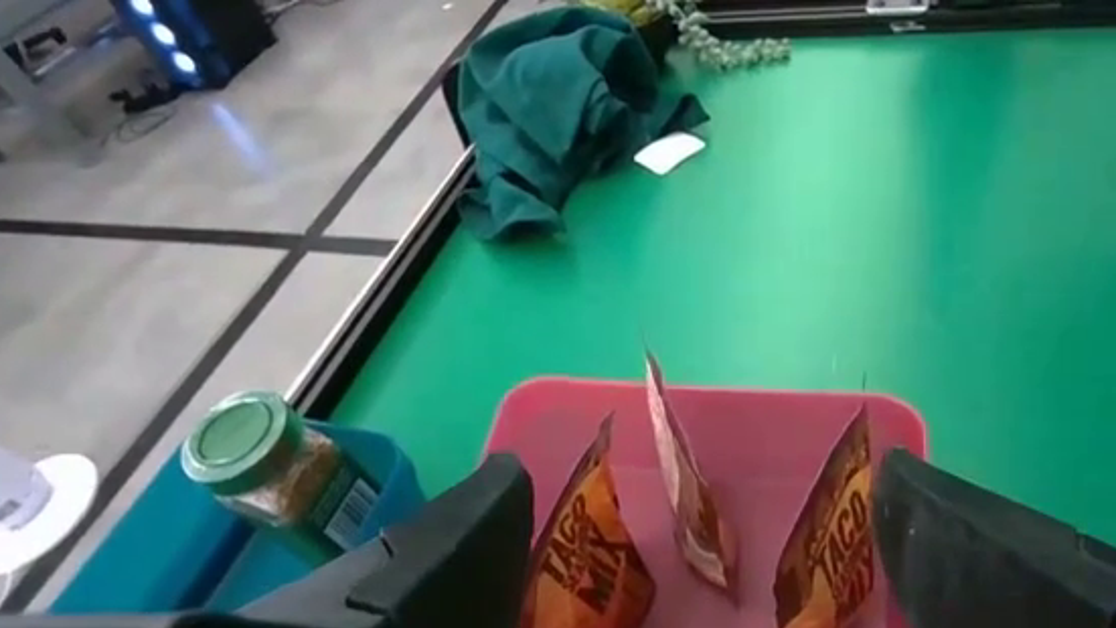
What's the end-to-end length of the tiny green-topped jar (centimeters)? 8 centimetres
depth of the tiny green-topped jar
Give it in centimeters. 27 centimetres
